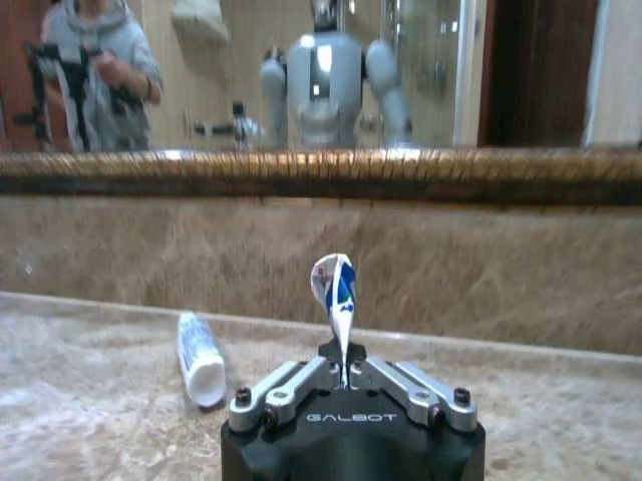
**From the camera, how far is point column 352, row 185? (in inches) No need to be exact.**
15 in.

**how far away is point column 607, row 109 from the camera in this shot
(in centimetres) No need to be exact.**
58 cm.

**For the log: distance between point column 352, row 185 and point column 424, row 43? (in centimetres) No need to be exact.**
203 cm.

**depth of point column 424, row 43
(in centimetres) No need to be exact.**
208 cm.

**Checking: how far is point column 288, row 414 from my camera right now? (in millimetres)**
126 mm.

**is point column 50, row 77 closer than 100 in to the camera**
Yes.

